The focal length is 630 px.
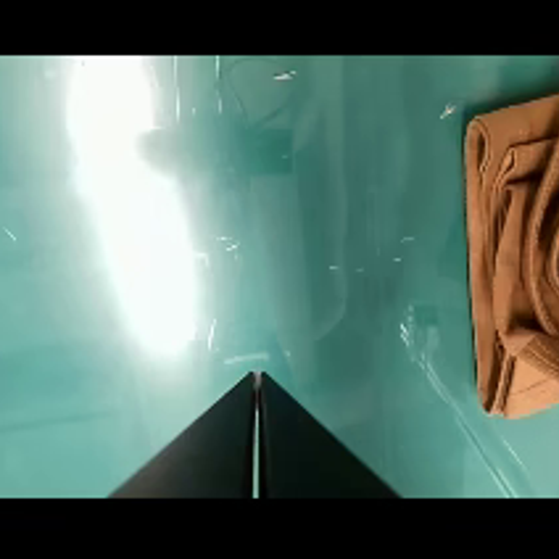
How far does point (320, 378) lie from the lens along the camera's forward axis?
1.138ft

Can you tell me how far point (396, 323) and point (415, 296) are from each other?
0.017 m

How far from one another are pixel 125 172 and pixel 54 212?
40mm

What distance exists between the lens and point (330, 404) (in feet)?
1.160

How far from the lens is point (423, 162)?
30.6cm

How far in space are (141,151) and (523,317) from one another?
0.679 ft

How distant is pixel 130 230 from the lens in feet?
1.001

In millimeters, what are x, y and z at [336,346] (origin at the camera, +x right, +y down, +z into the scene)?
(30, 36, 340)

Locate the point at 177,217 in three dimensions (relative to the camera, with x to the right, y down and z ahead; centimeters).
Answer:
(-4.9, -3.0, 30.5)

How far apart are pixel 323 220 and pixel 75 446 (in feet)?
0.611

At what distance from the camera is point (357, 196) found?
310 millimetres

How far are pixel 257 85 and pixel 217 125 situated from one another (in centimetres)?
2.5

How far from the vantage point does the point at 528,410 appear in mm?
351

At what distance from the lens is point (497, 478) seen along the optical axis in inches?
15.19

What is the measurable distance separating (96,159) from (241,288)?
9.4 centimetres

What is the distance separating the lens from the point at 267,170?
11.83 inches

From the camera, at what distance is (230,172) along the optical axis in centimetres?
29.9

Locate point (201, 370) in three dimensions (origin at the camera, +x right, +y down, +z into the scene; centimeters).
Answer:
(-4.2, 4.9, 33.8)
